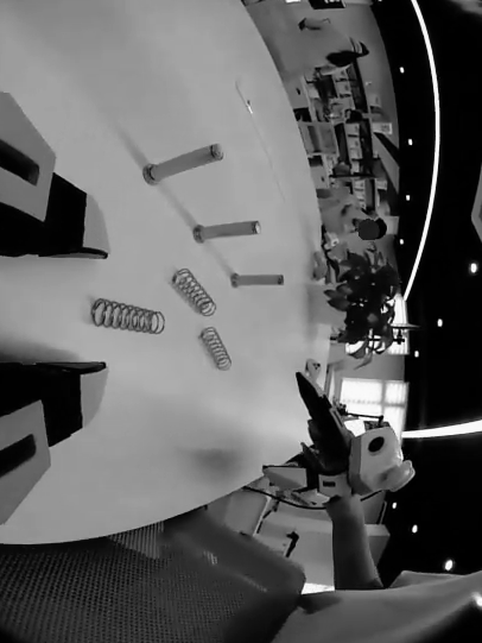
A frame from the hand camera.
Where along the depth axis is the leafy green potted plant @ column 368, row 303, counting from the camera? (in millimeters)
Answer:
701
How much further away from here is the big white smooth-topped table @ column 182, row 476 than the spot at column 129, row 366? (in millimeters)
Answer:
55
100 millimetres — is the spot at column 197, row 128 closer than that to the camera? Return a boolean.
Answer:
False
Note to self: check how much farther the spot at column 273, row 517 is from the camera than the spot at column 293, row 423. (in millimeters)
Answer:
2785
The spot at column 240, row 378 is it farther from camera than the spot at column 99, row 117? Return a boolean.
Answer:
True
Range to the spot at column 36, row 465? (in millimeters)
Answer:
47
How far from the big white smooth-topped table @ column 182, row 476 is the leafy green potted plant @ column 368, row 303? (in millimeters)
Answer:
697
